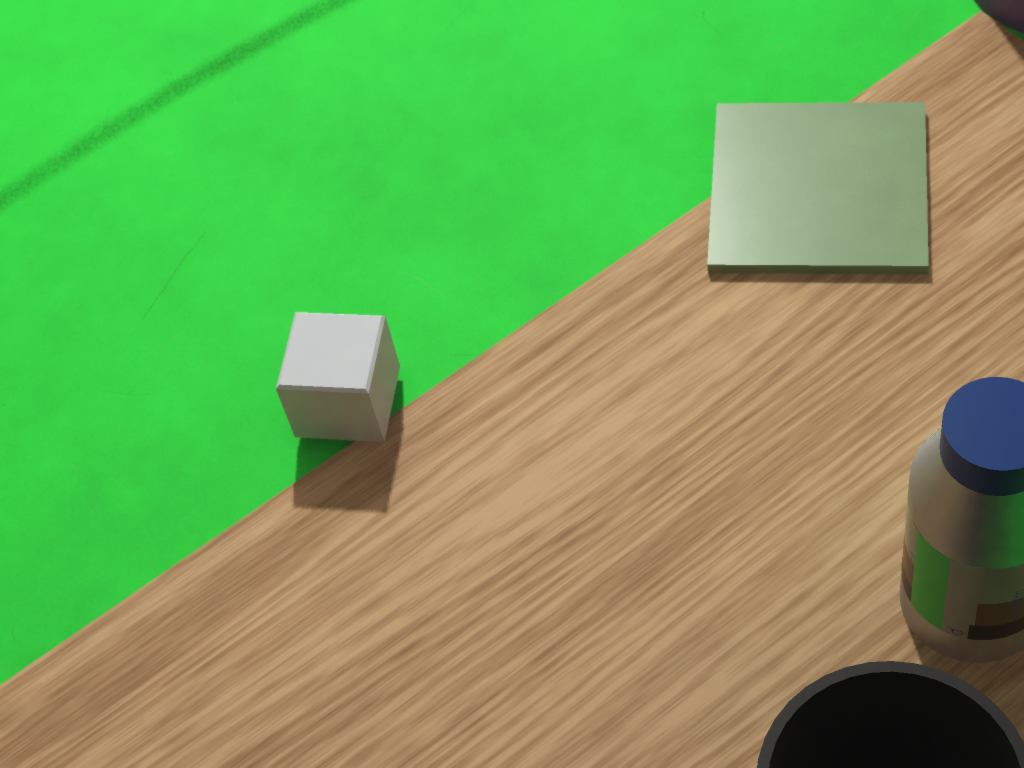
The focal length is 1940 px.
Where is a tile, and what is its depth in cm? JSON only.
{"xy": [819, 189], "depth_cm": 69.1}
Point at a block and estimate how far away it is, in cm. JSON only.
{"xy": [339, 376], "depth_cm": 63.7}
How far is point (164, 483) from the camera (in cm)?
66.3
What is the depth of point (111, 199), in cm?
74.0
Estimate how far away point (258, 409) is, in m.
0.676
